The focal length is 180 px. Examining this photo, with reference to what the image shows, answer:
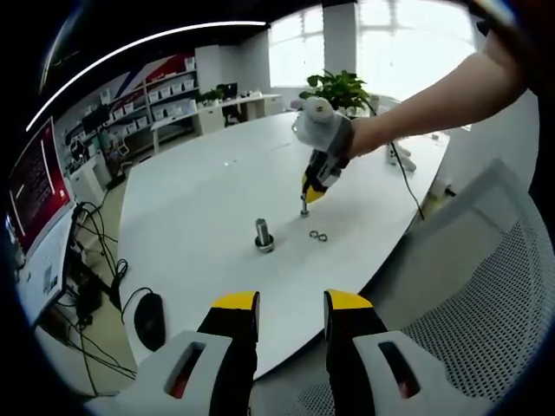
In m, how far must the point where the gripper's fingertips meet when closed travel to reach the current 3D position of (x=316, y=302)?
0.174

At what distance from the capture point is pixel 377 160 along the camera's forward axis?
0.639m

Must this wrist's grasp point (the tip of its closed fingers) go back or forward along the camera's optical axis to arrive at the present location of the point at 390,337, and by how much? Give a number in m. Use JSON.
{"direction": "back", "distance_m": 0.071}

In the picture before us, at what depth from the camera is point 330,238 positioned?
0.363 m

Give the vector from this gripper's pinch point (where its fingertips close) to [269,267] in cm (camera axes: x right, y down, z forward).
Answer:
(-3.3, 5.1, 19.5)

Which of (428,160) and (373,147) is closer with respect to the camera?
(373,147)

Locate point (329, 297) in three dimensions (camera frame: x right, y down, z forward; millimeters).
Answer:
(23, 50, 95)

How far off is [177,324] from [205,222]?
0.830ft

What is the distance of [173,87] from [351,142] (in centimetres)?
580.3

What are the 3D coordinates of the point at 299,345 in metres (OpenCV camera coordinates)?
(0.015, 0.193, 0.212)

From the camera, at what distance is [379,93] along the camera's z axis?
6.951ft

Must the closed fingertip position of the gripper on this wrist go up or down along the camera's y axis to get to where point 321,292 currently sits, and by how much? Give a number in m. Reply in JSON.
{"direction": "down", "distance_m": 0.083}

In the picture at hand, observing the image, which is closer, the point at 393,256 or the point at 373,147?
the point at 373,147

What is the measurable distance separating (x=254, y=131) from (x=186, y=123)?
182.59 inches

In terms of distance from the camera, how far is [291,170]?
23.02 inches

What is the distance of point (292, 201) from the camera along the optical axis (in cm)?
45.9

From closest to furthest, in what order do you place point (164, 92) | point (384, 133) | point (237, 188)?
point (384, 133), point (237, 188), point (164, 92)

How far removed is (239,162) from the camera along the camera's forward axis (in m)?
0.655

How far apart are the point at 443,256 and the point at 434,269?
27 millimetres

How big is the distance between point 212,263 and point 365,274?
0.287m

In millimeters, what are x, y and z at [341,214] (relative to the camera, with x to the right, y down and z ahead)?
(122, 9, 417)

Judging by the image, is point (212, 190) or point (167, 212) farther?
point (212, 190)

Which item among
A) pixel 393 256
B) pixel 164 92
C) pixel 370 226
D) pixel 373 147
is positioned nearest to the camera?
pixel 373 147

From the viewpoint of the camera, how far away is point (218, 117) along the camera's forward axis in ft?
8.818

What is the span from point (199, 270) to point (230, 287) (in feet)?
0.249

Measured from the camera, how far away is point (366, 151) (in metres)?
0.269

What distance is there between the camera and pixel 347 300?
3.56 inches
